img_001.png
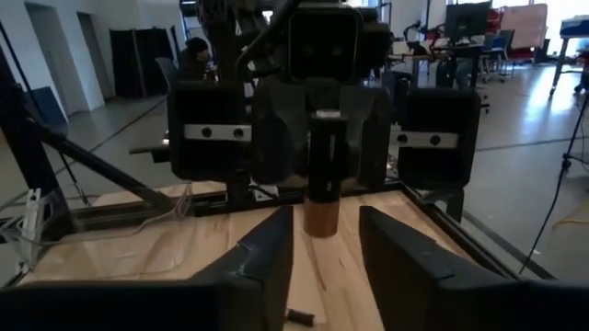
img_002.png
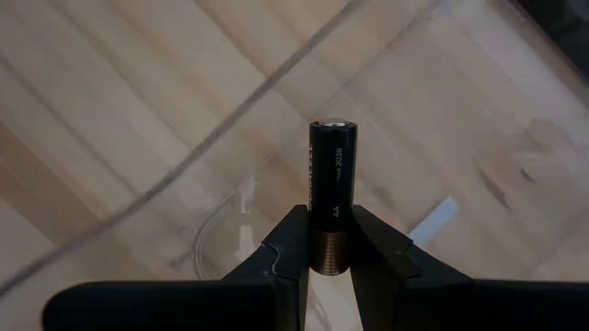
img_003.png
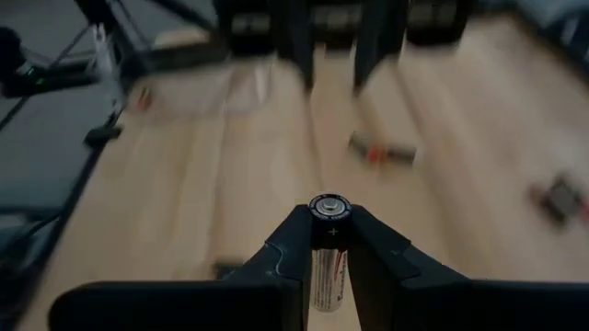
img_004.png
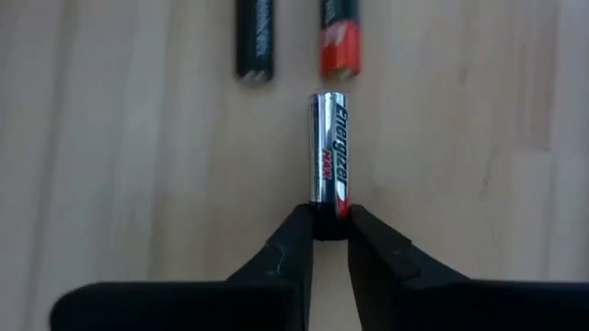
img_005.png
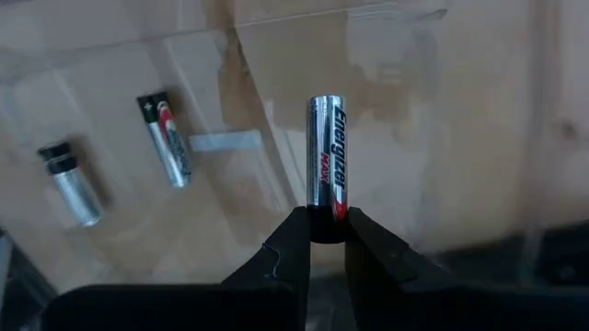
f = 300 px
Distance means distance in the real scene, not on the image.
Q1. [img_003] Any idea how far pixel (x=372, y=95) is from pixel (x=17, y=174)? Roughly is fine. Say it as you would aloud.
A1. two feet

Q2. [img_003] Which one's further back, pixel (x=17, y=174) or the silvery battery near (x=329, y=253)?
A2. pixel (x=17, y=174)

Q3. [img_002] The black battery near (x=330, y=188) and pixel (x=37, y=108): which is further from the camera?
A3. pixel (x=37, y=108)

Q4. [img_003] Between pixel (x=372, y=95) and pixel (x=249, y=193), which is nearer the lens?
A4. pixel (x=249, y=193)

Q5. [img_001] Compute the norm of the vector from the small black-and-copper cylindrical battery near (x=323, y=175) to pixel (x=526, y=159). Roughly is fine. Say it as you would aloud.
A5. eleven feet

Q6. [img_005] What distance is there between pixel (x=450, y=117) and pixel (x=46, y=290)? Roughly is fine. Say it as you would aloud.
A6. one foot

